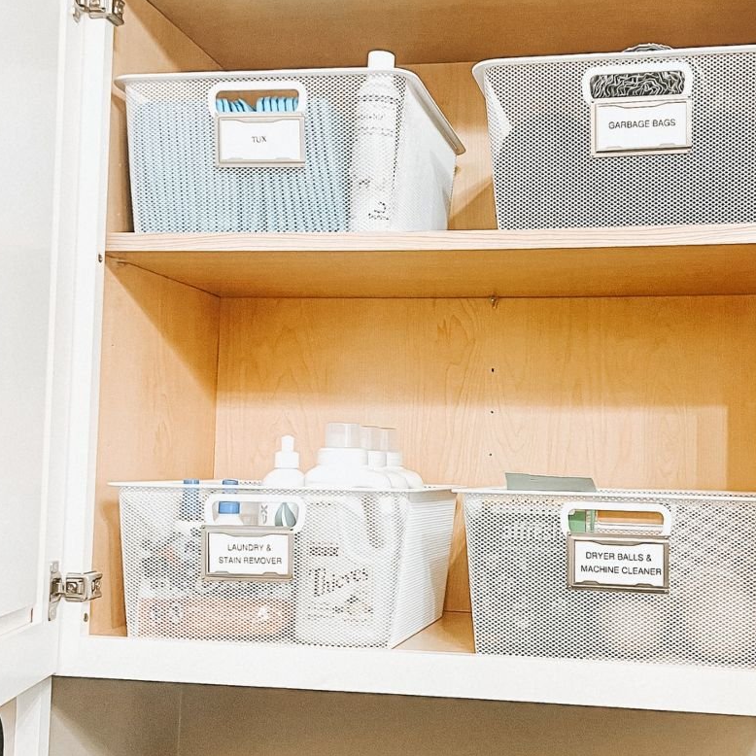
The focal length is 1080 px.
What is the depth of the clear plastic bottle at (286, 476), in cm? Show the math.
Opposite edges: (290, 435), (277, 527)
Actual span ≈ 9.1 cm
Span in pixels = √((290 − 277)² + (527 − 435)²) = 93 px
Depth = focal length × actual span / span in pixels = 1080 × 9.1 / 93 = 105.7 cm
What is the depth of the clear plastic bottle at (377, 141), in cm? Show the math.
Opposite edges: (382, 50), (368, 231)
Actual span ≈ 17.1 cm
Span in pixels = √((382 − 368)² + (231 − 50)²) = 182 px
Depth = focal length × actual span / span in pixels = 1080 × 17.1 / 182 = 101.5 cm
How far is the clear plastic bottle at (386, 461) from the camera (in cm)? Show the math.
Opposite edges: (370, 427), (402, 489)
Actual span ≈ 7.2 cm
Span in pixels = √((402 − 370)² + (489 − 427)²) = 70 px
Depth = focal length × actual span / span in pixels = 1080 × 7.2 / 70 = 111.1 cm
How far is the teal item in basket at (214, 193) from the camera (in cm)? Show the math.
Opposite edges: (130, 169), (347, 166)
Actual span ≈ 21.0 cm
Span in pixels = √((347 − 130)² + (169 − 166)²) = 217 px
Depth = focal length × actual span / span in pixels = 1080 × 21.0 / 217 = 104.5 cm
